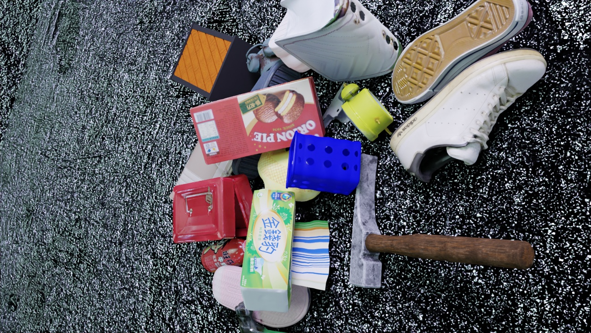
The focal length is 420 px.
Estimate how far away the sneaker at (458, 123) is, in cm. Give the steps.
Opposite edges: (406, 170), (540, 53)
True size across the line of sight ~ 25.4 cm
Size in the image = sqrt((540 - 406)**2 + (170 - 53)**2) = 178 px
Depth = focal length * true size / size in the image = 420 * 25.4 / 178 = 59.9 cm
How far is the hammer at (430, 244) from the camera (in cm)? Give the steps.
Opposite edges: (351, 250), (533, 250)
True size across the line of sight ~ 25.6 cm
Size in the image = 533 - 351 = 182 px
Depth = focal length * true size / size in the image = 420 * 25.6 / 182 = 59.1 cm
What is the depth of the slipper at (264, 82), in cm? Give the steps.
Opposite edges: (282, 62), (235, 174)
True size across the line of sight ~ 25.6 cm
Size in the image = sqrt((282 - 235)**2 + (174 - 62)**2) = 121 px
Depth = focal length * true size / size in the image = 420 * 25.6 / 121 = 88.9 cm
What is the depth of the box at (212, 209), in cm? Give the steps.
Opposite edges: (173, 208), (250, 208)
True size across the line of sight ~ 16.2 cm
Size in the image = 250 - 173 = 77 px
Depth = focal length * true size / size in the image = 420 * 16.2 / 77 = 88.4 cm
